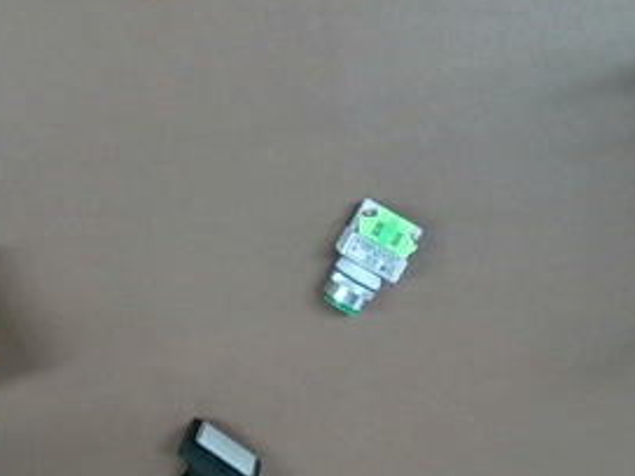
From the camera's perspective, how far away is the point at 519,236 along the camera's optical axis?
0.556 meters

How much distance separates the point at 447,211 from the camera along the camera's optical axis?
1.805 ft

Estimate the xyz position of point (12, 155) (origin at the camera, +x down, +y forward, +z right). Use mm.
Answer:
(-49, 520, -181)

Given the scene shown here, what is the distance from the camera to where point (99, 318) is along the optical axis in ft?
1.762

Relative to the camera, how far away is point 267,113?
53.3 cm

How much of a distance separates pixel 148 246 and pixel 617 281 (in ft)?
0.921

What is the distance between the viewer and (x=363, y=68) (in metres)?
0.535

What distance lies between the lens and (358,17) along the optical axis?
1.743 feet

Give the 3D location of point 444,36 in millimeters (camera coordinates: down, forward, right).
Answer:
(-117, 538, 72)

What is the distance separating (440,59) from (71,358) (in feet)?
0.926

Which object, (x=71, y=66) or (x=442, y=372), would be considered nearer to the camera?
(x=71, y=66)

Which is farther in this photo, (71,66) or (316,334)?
(316,334)

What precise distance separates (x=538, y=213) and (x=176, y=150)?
217 mm

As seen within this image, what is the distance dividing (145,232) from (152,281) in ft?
0.098

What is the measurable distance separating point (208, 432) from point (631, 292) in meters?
0.266

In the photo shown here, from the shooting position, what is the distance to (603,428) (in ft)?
1.887

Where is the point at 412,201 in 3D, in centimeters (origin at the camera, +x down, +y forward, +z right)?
(-2.1, 54.7, 5.4)

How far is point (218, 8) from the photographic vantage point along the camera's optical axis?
0.523m

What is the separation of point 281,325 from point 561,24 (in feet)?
0.784

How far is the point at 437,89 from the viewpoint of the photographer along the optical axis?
0.541 metres
